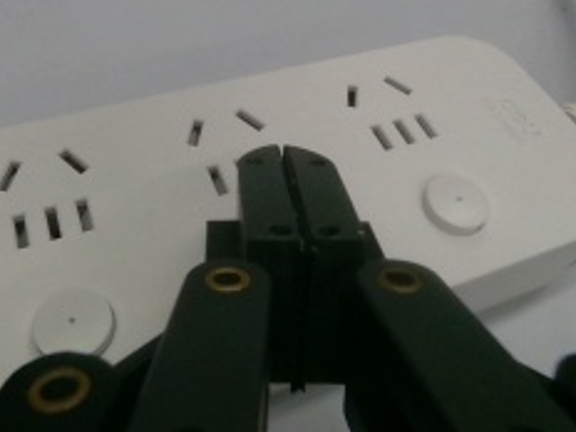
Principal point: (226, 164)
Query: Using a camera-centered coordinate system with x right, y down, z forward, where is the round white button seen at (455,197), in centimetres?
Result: (5.1, 0.7, 12.0)
